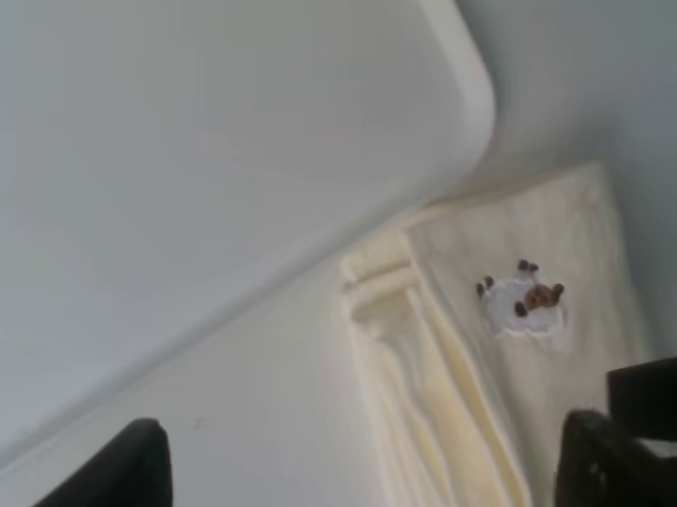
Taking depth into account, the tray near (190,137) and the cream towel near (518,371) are 18.2 cm apart.
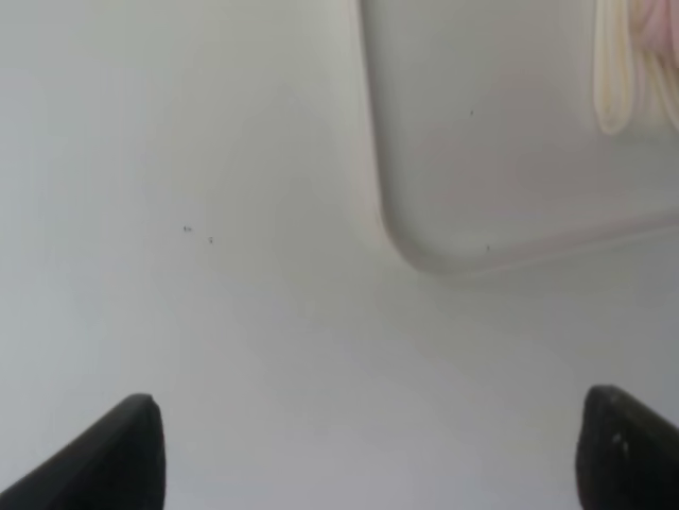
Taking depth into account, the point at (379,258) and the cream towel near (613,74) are 12.2 cm apart.
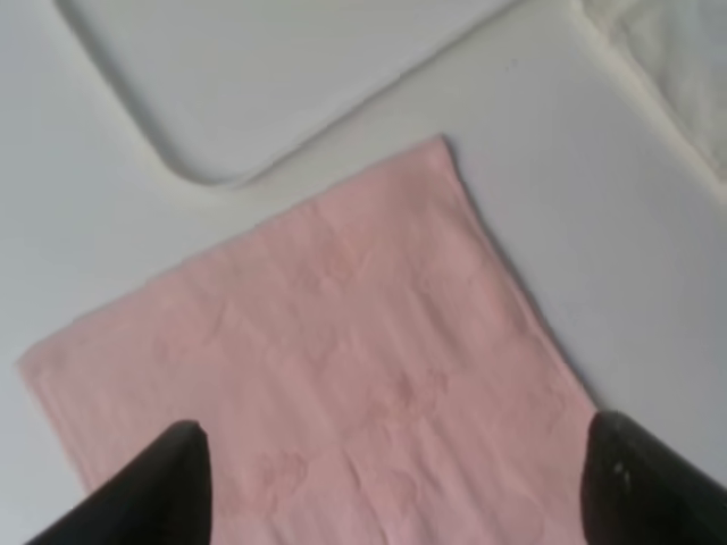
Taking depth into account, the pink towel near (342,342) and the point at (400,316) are 3.4 cm apart.
